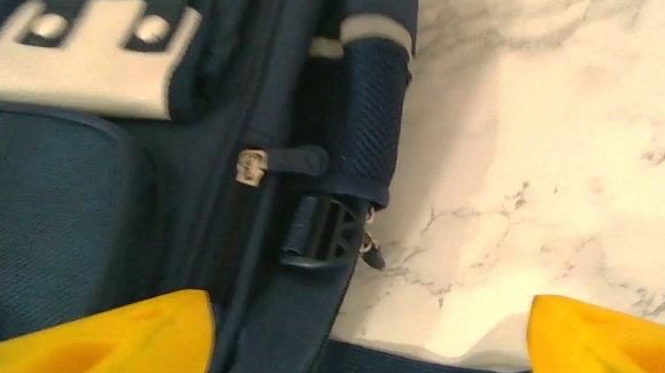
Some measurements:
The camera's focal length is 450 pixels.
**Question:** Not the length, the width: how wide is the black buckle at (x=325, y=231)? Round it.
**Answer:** 3 cm.

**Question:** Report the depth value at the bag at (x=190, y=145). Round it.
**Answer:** 19 cm.

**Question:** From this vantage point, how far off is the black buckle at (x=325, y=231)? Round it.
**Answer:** 19 cm.

